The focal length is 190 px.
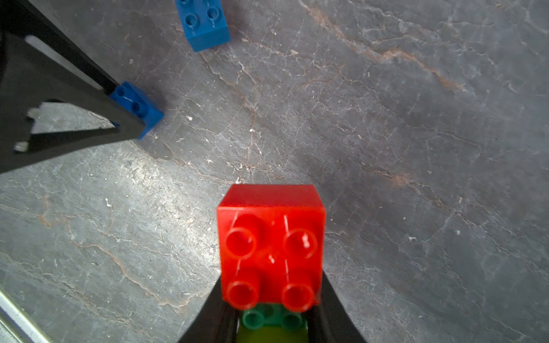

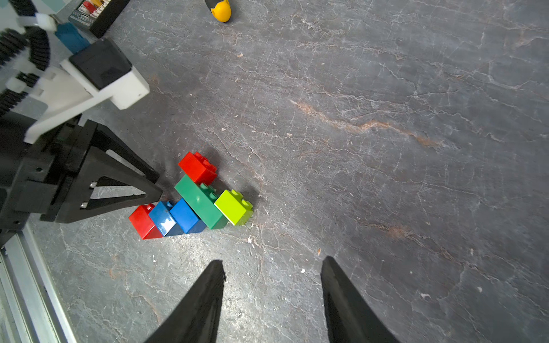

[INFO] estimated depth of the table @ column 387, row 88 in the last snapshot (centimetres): 23.6
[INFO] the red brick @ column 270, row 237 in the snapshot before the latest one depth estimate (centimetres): 5.7
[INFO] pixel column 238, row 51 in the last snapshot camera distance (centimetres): 28.7
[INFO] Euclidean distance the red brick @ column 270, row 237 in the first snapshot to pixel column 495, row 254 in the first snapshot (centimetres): 26.9
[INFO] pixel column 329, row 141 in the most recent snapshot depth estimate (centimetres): 23.1
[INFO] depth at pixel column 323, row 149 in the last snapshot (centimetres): 23.1
